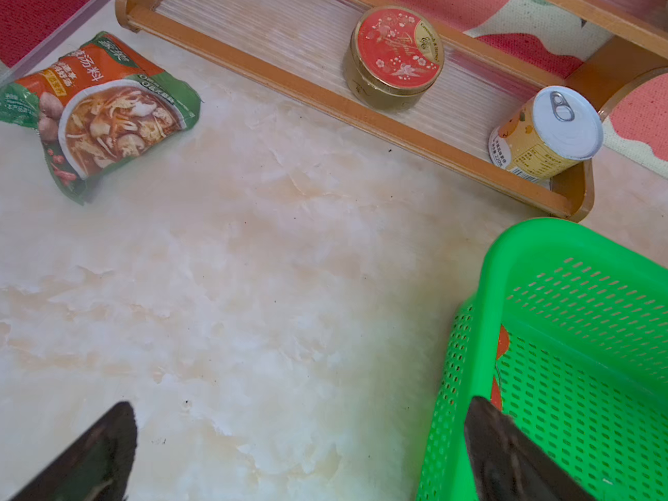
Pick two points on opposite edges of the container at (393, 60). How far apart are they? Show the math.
Physical size ≈ 9.3 cm
Edge pixels: (351, 37), (434, 82)
Apparent size = √((434 - 351)² + (82 - 37)²) = 94 px
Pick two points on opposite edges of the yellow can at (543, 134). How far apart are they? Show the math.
Physical size ≈ 6.8 cm
Edge pixels: (521, 108), (569, 166)
Apparent size = √((569 - 521)² + (166 - 108)²) = 75 px
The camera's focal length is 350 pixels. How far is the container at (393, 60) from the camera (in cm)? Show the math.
Distance from the camera = focal length · physical size / apparent size = 350 · 9.3 / 94 = 34.6 cm
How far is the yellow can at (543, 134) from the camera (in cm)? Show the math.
Distance from the camera = focal length · physical size / apparent size = 350 · 6.8 / 75 = 31.7 cm
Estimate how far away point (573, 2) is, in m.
0.24
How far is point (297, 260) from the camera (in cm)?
29.7
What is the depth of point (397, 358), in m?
0.28
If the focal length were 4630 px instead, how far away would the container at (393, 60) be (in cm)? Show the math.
Distance from the camera = focal length · physical size / apparent size = 4630 · 9.3 / 94 = 458.1 cm
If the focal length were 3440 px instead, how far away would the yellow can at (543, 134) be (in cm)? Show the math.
Distance from the camera = focal length · physical size / apparent size = 3440 · 6.8 / 75 = 311.9 cm
